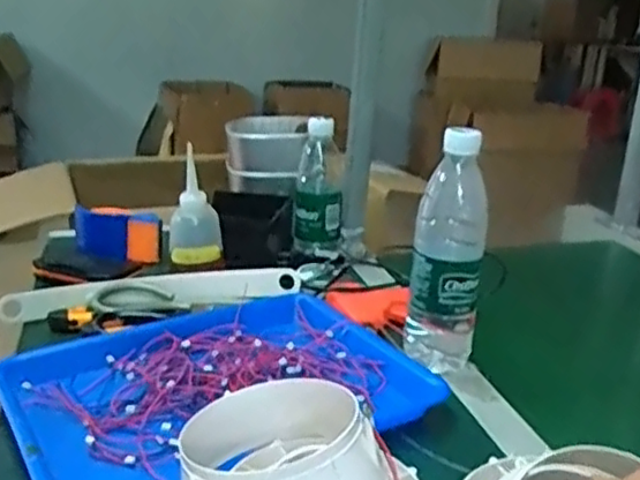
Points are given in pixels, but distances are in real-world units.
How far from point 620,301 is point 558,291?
91mm

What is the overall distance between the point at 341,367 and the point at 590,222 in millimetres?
634

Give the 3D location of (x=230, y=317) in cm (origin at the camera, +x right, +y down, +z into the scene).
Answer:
(-9.1, 7.9, 74.6)

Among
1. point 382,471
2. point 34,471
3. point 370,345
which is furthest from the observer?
point 370,345

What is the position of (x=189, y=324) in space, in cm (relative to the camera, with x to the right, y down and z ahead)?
(-12.8, 8.4, 72.4)

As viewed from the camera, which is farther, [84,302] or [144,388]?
[84,302]

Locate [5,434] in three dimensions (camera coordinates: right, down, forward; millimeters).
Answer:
(-254, 157, 587)

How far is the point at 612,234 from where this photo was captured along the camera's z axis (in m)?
1.111

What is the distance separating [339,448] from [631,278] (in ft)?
2.780

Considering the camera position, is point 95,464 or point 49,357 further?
point 49,357

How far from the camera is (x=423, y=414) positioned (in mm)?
611

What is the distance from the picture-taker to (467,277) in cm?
67.0

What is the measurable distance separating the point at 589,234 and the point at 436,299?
1.867 feet

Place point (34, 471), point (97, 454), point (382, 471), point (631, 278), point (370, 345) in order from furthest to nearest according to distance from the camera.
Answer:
point (631, 278) → point (370, 345) → point (97, 454) → point (34, 471) → point (382, 471)

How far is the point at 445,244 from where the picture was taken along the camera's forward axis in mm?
673

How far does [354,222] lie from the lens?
0.984 meters

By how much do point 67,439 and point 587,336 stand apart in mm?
854

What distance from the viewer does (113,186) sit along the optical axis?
146.8 cm

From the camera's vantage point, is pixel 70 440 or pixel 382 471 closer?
pixel 382 471

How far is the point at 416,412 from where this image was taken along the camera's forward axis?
1.997 ft

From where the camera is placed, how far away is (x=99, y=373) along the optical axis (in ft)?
2.198

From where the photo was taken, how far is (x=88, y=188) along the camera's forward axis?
142.3 cm

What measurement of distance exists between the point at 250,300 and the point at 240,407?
0.287 meters
